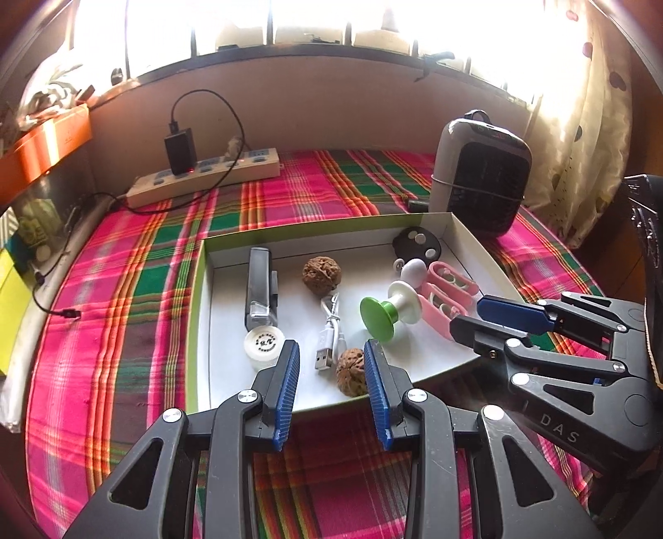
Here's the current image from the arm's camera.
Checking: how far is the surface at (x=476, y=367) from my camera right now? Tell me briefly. 15.7 centimeters from the camera.
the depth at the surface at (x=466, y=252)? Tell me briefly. Somewhere near 22.3 centimeters.
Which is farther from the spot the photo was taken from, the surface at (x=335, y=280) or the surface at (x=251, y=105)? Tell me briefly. The surface at (x=251, y=105) is farther.
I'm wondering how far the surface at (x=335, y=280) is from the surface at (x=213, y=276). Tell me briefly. Roughly 10.8 centimeters in a straight line.
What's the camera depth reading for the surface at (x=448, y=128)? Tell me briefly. Maybe 20.5 centimeters.
